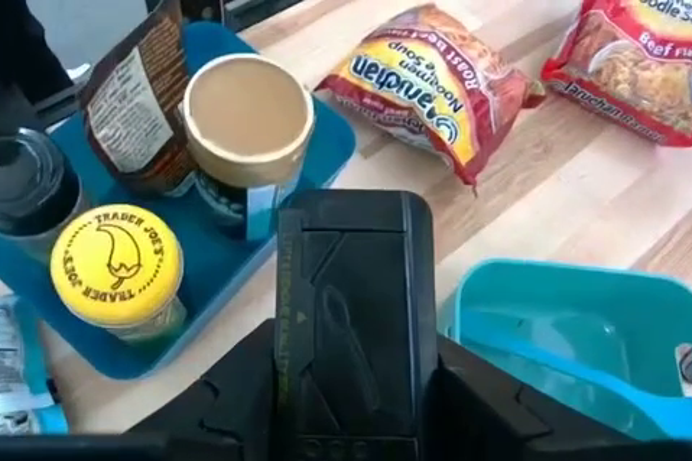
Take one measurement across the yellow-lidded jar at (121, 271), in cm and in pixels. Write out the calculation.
Actual span ≈ 4.9 cm
Edge pixels: (51, 274), (182, 270)
Apparent span = sqrt((182 - 51)^2 + (274 - 270)^2) = 131 px
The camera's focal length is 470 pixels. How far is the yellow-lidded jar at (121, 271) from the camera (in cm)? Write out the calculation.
Distance from the camera = focal length * actual span / apparent span = 470 * 4.9 / 131 = 17.6 cm
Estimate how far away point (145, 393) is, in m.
0.271
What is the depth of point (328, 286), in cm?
8.5
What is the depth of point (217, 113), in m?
0.208
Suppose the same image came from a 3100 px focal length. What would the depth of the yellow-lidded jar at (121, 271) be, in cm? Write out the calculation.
Distance from the camera = focal length * actual span / apparent span = 3100 * 4.9 / 131 = 116.0 cm
